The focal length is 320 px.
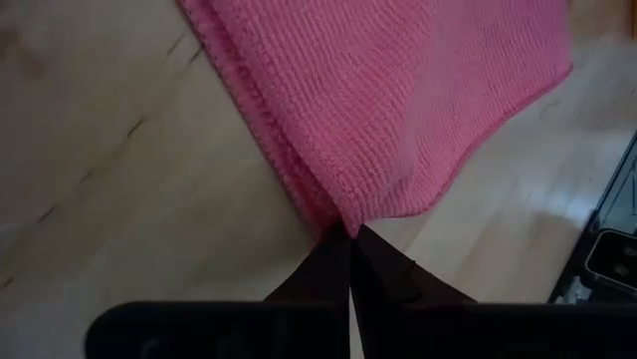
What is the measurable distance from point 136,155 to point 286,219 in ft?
0.150

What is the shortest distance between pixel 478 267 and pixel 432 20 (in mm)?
135

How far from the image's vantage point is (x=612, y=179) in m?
0.297

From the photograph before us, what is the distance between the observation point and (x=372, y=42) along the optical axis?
104 mm

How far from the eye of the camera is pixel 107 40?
0.064 metres

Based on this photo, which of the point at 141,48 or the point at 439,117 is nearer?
the point at 141,48

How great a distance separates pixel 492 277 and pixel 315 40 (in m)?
0.177

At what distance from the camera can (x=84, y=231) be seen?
7.0 cm

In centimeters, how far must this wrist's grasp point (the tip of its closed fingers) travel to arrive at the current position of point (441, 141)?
6.0

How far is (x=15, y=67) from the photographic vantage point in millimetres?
58

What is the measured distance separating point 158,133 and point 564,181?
264 millimetres

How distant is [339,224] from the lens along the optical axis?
10.1cm

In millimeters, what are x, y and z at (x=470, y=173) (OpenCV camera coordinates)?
(72, -5, 155)

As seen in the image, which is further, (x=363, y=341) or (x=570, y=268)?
(x=570, y=268)

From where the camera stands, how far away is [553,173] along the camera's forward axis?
21.6 centimetres

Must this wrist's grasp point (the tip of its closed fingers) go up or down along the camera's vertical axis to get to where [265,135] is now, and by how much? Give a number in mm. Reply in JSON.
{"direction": "up", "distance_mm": 33}

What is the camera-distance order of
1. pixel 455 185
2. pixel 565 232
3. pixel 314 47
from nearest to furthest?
pixel 314 47 < pixel 455 185 < pixel 565 232

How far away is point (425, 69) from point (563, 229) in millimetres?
218

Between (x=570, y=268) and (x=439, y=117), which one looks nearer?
(x=439, y=117)

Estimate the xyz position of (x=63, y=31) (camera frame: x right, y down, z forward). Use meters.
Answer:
(-0.049, -0.029, 0.060)

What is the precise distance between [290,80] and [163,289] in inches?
2.57

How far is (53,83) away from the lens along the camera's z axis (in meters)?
0.061

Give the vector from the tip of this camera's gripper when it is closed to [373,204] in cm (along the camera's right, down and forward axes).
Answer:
(0.8, -1.2, 0.2)

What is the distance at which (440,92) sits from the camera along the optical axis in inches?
5.10

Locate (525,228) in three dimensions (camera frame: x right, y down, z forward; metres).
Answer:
(0.132, 0.030, 0.207)

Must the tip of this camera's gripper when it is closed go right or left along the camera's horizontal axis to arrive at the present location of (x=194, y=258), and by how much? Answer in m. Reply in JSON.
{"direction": "left", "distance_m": 0.044}

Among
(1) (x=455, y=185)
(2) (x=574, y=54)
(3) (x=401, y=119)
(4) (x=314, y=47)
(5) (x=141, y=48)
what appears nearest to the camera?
(5) (x=141, y=48)
